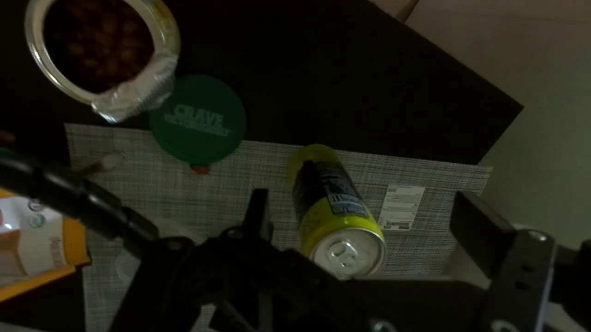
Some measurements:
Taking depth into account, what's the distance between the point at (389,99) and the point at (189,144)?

0.194 m

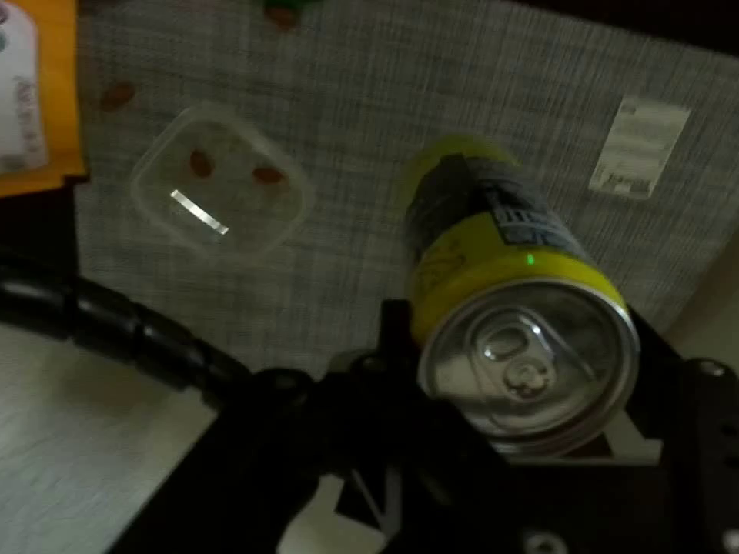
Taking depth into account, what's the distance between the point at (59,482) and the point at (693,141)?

0.451 m

